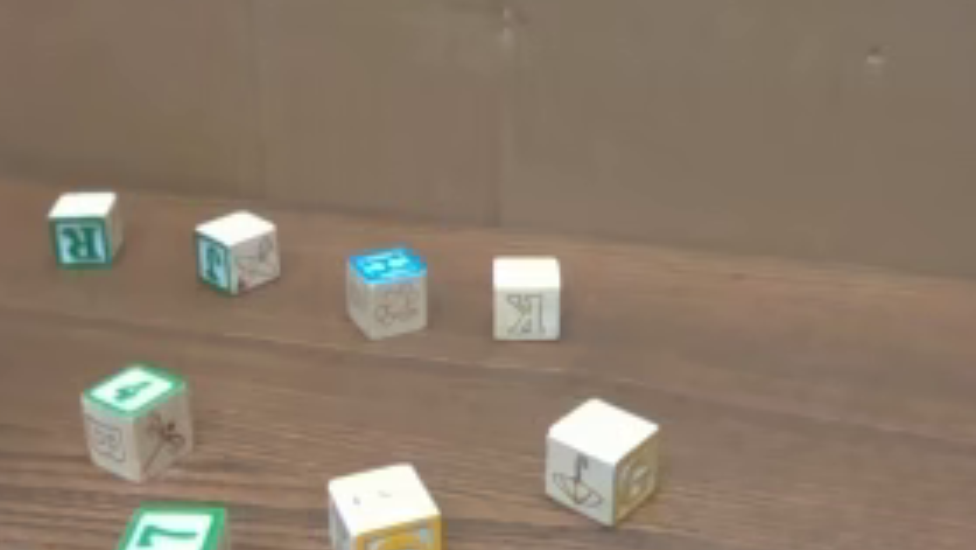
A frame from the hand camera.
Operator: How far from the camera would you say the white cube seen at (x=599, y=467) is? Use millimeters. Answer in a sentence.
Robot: The white cube seen at (x=599, y=467) sits 396 mm from the camera.
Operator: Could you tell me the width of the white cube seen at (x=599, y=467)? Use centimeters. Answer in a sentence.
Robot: The true width of the white cube seen at (x=599, y=467) is 4.2 cm.
